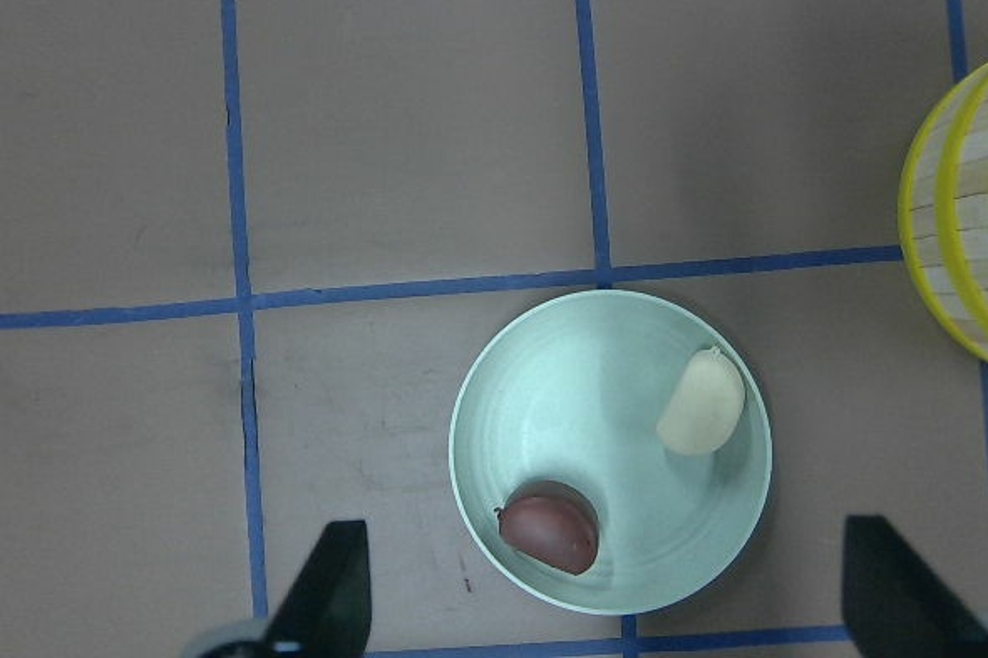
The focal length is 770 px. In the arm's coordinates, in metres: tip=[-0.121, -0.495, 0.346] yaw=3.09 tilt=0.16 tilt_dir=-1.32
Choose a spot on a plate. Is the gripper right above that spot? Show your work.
Plate: at (563, 397)
Where the gripper would land: (587, 372)
Gap right in the image ≈ -0.016 m
Gap up in the image ≈ -0.016 m
Image right, in the arm's axes = (cos(yaw), sin(yaw)) = (cos(3.09), sin(3.09)) = (-0.999, 0.052)
Image up, in the arm's axes = (-sin(yaw), cos(yaw)) = (-0.052, -0.999)
Move = gap right × image right + gap up × image up = -0.016 × (-0.999, 0.052) + (-0.016) × (-0.052, -0.999) = (0.017, 0.015) m
Target = tip + move = (-0.121, -0.495) + (0.017, 0.015) = (-0.104, -0.480) m
Length of the move = √(0.017² + 0.015²) = 0.023 m
Lined up (within 0.02 m)? 0.023 ≥ 0.02, so no
